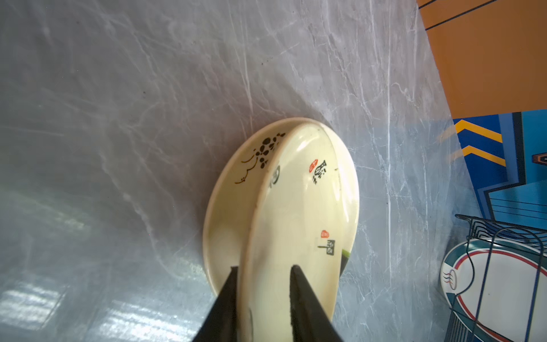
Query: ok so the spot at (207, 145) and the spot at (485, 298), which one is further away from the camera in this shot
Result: spot at (485, 298)
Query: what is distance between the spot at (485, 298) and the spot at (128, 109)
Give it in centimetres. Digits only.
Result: 59.7
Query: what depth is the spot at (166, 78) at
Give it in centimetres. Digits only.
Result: 11.1
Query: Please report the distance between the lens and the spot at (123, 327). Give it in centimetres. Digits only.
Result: 10.8
